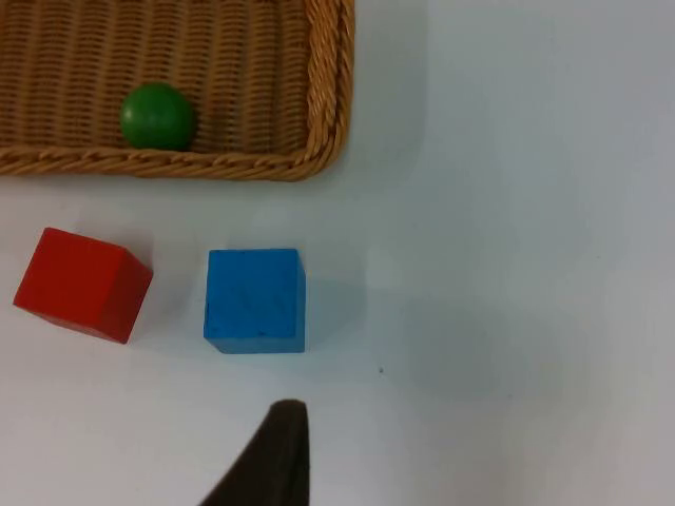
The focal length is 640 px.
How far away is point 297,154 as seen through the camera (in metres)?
0.36

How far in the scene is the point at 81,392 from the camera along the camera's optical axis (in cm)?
38.2

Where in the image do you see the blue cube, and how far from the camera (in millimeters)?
(255,300), 341 millimeters

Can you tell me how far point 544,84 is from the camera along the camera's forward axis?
0.43 m

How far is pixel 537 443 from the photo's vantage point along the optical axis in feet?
1.18

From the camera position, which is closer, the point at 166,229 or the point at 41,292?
the point at 41,292

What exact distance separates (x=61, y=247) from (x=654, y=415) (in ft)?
1.12

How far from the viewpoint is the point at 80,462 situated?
1.211 feet

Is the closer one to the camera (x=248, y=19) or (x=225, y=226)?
(x=225, y=226)

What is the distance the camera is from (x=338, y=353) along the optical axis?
381 mm

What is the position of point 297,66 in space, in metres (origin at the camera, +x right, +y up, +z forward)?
(-0.026, 0.137, 0.432)

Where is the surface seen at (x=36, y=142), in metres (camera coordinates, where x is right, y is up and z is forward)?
(-0.196, 0.084, 0.424)

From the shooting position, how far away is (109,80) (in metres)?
0.43

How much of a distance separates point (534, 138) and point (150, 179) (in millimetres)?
252

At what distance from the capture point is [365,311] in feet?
1.27

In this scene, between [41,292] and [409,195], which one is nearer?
[41,292]

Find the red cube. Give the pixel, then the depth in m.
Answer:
(83, 286), 0.352 m

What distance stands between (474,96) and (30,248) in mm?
305

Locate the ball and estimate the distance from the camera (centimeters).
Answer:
[156, 117], 38.1 centimeters

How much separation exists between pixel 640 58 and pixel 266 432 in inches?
17.02
